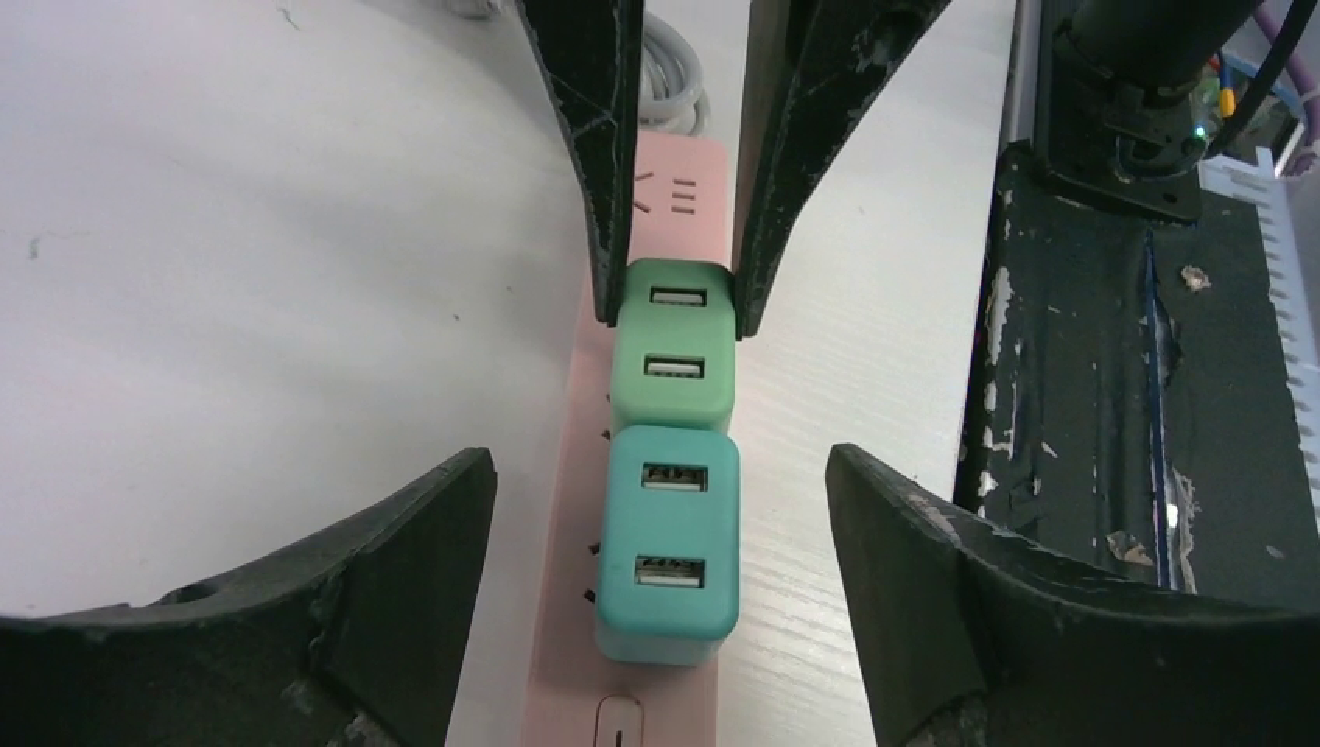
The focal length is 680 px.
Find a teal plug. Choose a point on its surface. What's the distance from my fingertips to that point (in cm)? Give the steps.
Where the fingertips would meet: pixel (661, 460), depth ≈ 14.9 cm
Teal plug: pixel (667, 584), depth ≈ 11.9 cm
Ahead = object depth - fingertip depth = 11.9 - 14.9 = -3.0 cm
Right of the fingertips ≈ 0.1 cm
Down from the fingertips ≈ 1.8 cm
Total distance = sqrt(ahead^2 + right^2 + down^2) = sqrt((-3.0)^2 + 0.1^2 + 1.8^2) = 3.5 cm
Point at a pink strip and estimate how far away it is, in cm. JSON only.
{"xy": [681, 190], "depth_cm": 22.4}
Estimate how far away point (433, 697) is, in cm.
10.8
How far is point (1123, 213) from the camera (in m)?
0.287
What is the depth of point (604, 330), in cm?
19.7
